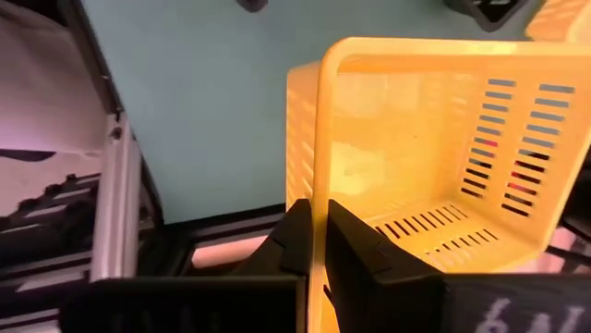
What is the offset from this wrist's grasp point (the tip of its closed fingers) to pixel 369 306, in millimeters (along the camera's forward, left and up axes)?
(-51, -4, -9)

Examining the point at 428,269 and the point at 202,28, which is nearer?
the point at 428,269

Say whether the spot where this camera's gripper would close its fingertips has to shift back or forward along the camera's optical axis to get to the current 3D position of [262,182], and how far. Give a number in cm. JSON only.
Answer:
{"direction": "forward", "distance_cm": 16.8}

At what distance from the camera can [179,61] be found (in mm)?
239

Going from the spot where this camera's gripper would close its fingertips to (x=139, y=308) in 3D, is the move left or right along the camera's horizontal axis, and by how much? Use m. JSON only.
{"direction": "left", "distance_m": 0.028}

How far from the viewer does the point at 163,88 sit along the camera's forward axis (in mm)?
247

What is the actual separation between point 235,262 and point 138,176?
11.8cm

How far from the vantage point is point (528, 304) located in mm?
34

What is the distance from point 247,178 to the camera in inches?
10.84

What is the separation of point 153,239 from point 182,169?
0.233 ft

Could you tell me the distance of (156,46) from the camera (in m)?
0.23

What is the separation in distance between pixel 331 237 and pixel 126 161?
21.6 cm

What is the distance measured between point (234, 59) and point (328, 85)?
0.584 feet

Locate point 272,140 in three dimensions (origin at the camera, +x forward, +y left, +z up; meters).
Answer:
(0.263, 0.018, 0.021)

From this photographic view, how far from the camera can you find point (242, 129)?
25.9cm

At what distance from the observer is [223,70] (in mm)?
241

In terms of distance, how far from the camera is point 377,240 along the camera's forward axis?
0.242 ft

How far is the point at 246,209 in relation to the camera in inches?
11.36

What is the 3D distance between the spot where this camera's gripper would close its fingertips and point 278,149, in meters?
0.16

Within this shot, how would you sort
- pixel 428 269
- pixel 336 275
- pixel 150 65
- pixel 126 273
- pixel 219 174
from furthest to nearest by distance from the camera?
pixel 219 174, pixel 150 65, pixel 126 273, pixel 336 275, pixel 428 269

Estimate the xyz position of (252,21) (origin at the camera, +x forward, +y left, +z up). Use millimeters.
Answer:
(227, 31, 109)

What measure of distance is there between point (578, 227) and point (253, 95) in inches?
11.60

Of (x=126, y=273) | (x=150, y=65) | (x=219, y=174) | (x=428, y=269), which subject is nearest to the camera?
(x=428, y=269)

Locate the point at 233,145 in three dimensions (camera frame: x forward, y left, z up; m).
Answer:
(0.264, 0.053, 0.016)

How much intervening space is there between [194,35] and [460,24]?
20.4cm

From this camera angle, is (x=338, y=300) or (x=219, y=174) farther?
(x=219, y=174)
